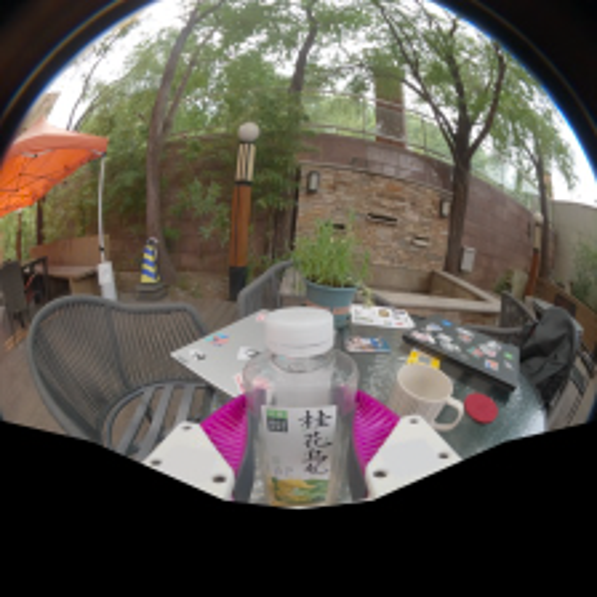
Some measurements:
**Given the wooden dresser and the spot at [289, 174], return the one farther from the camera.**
I don't see the wooden dresser anywhere in the frame.

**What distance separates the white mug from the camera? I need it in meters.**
about 0.31 m

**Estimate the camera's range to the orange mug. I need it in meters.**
The camera can't see the orange mug from here.

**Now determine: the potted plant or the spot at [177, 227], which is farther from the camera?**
the spot at [177, 227]

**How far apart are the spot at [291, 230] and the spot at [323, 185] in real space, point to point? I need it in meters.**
about 0.83 m

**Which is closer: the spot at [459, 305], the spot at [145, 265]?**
the spot at [459, 305]

